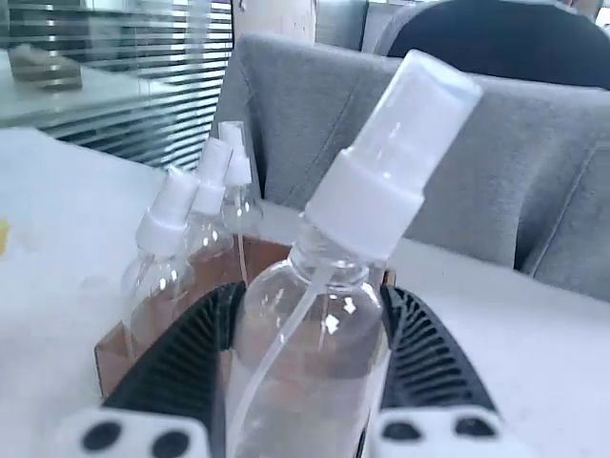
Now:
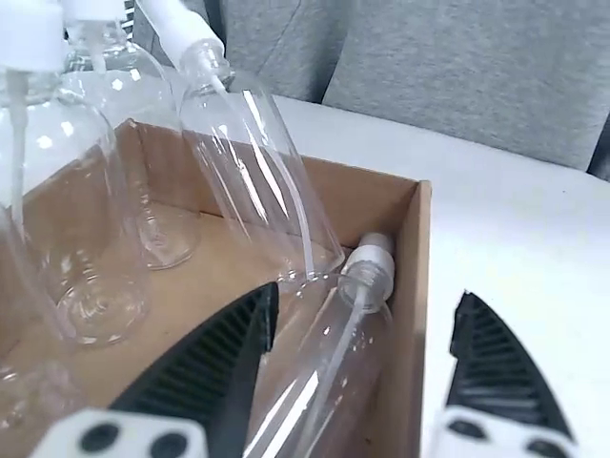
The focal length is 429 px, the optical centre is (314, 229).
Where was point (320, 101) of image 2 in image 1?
hidden
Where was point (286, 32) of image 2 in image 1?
[308, 172]
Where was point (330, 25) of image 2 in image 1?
hidden
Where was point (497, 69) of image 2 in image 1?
[443, 201]
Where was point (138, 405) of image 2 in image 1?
on the gripper
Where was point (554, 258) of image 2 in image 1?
[478, 318]
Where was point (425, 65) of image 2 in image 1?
hidden
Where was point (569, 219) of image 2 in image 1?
[491, 297]
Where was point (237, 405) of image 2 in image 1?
on the gripper
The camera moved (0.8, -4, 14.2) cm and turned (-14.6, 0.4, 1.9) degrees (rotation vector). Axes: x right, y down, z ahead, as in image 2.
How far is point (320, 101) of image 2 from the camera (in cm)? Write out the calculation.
Same point in image 1: hidden, so can't triangulate
Depth ~ 37.9 cm
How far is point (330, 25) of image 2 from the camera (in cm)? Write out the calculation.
Same point in image 1: hidden, so can't triangulate
Depth ~ 33.5 cm
